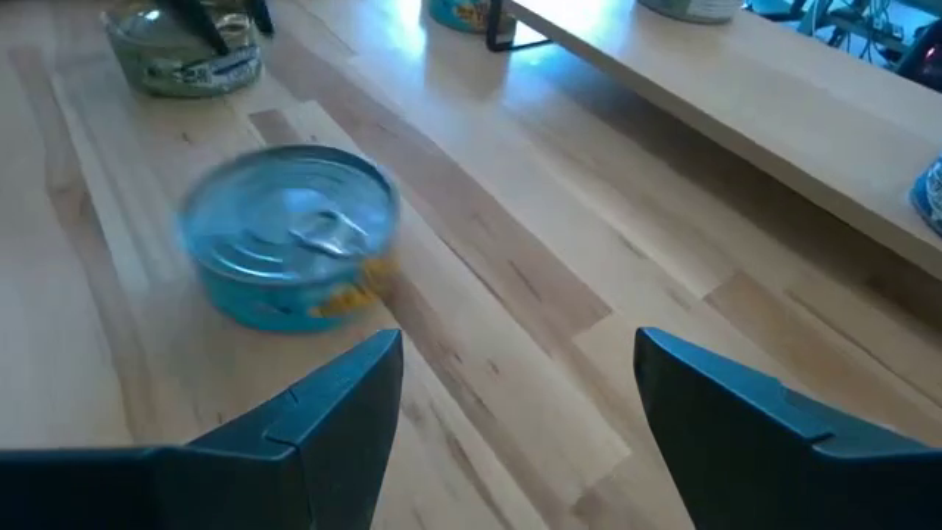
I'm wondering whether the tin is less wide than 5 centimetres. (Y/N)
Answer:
N
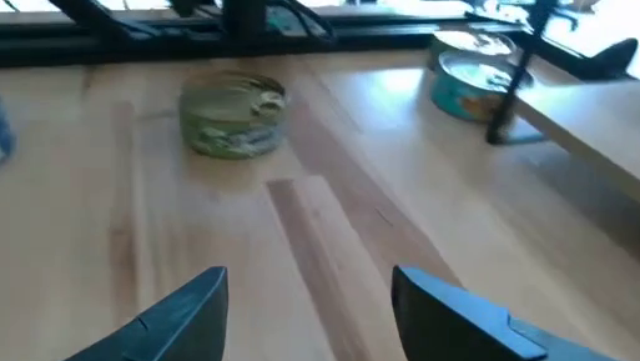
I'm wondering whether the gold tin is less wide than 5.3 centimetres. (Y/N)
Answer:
N
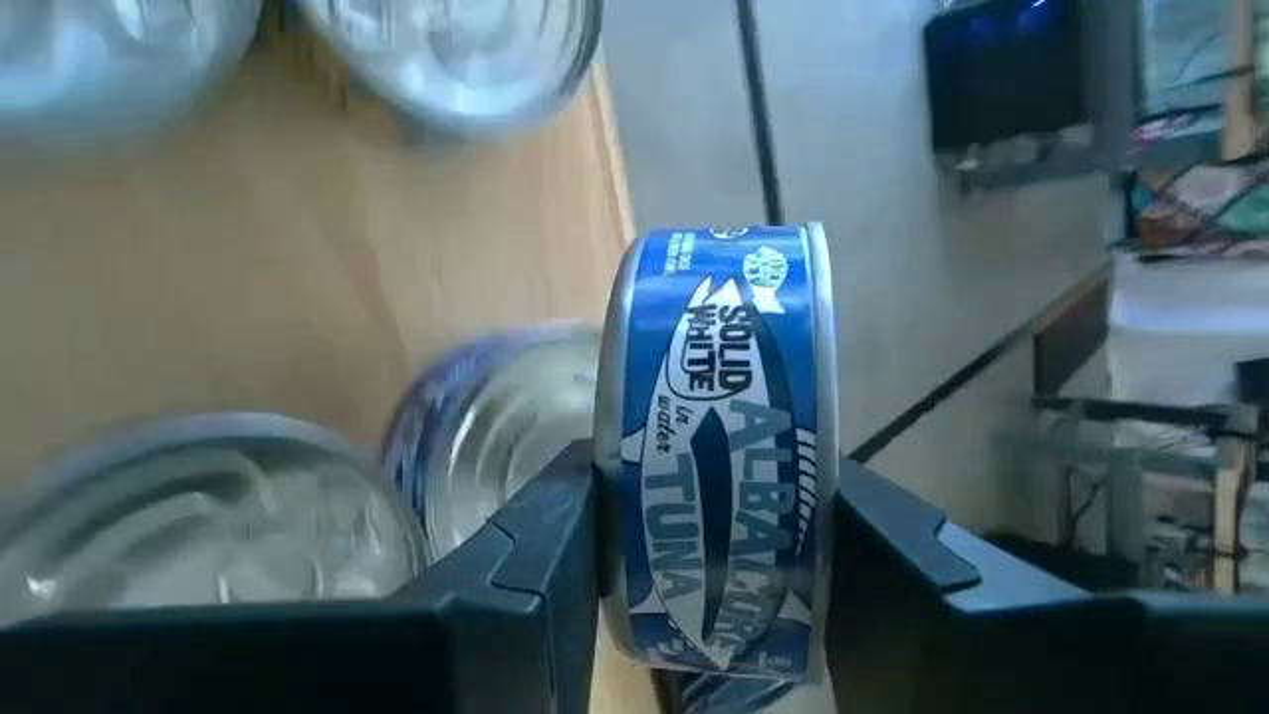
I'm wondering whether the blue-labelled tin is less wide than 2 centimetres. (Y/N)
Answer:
N
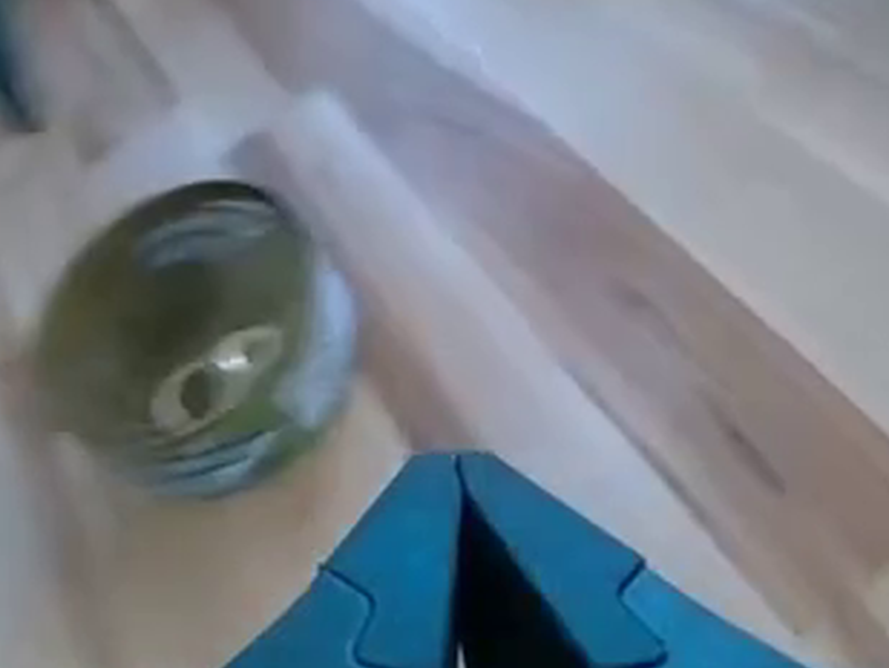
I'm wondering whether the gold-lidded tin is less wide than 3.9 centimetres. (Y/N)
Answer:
N
